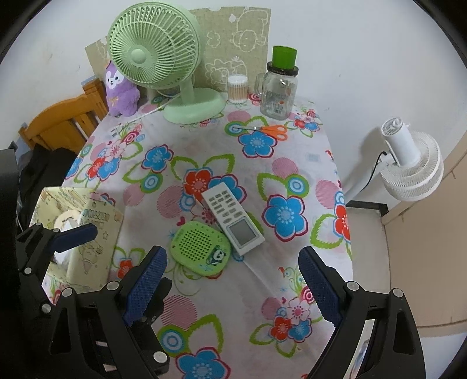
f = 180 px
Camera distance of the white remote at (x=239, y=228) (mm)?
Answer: 264 millimeters
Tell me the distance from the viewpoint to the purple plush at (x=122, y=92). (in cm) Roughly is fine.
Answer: 39 centimeters
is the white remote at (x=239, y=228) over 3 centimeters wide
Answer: Yep
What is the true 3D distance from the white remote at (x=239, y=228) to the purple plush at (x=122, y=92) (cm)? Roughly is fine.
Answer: 51 centimeters
